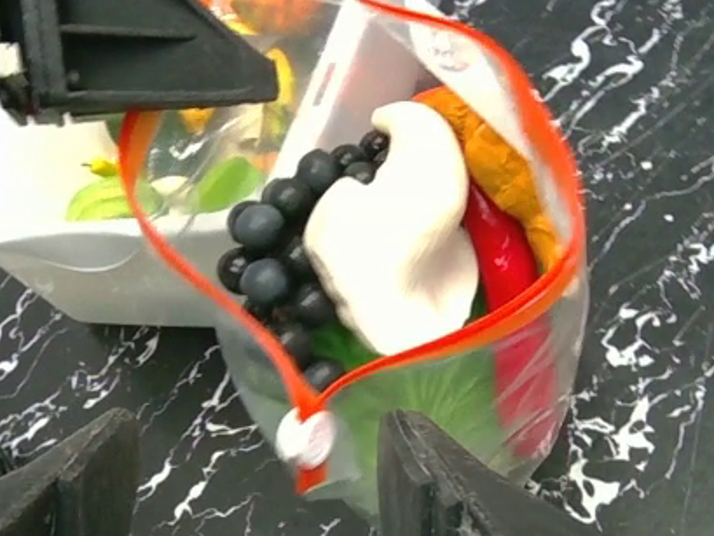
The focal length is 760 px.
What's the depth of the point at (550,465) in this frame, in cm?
Maybe 41.1 centimeters.
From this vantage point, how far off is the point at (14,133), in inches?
About 23.5 inches from the camera.
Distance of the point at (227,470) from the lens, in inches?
19.0 inches.
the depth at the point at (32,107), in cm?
I'd estimate 25.5 centimeters.
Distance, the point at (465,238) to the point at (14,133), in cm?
Roughly 45.1 centimeters in a straight line.
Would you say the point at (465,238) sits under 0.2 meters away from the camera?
no
